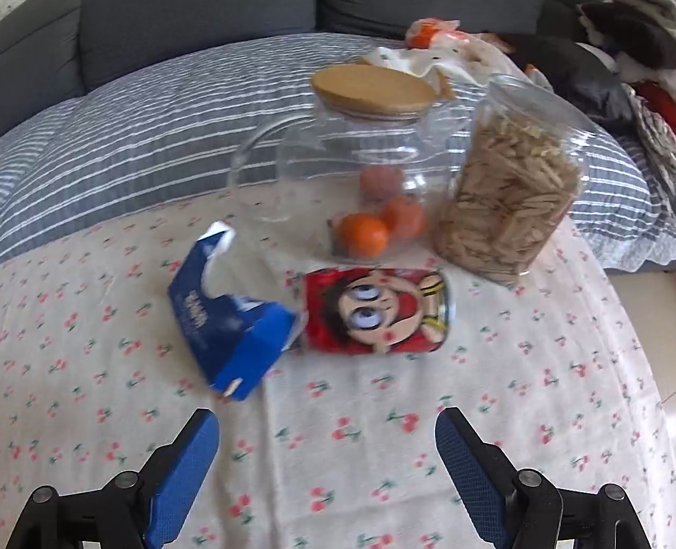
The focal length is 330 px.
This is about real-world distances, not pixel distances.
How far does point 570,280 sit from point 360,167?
231mm

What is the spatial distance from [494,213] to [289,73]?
0.31 m

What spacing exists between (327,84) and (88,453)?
0.29 meters

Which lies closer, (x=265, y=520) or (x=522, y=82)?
(x=265, y=520)

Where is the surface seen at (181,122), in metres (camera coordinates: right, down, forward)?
(-0.166, -0.174, 0.304)

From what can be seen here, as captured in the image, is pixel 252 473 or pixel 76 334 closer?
pixel 252 473

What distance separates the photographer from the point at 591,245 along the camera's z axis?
0.48m

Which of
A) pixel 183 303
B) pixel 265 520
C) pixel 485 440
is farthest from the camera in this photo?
pixel 183 303

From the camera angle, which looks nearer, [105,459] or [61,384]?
[105,459]

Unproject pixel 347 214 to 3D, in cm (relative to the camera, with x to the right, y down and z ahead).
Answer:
(0.7, -4.4, 23.7)

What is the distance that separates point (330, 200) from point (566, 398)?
9.07 inches

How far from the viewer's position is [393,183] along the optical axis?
0.720 ft

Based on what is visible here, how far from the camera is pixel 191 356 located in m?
0.20

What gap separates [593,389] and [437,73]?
1.320ft

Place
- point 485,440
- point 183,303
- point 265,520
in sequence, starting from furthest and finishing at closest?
point 183,303, point 485,440, point 265,520

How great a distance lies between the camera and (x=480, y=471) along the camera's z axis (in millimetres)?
68

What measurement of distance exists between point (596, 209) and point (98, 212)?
70.6cm

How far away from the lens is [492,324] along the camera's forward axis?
22.8cm

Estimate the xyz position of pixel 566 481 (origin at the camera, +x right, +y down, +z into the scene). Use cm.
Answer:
(16.2, 13.3, 15.1)

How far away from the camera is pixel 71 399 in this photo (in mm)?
175

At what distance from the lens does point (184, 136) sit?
29.6cm

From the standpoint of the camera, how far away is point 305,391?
0.19m

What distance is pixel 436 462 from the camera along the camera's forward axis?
16.5 cm
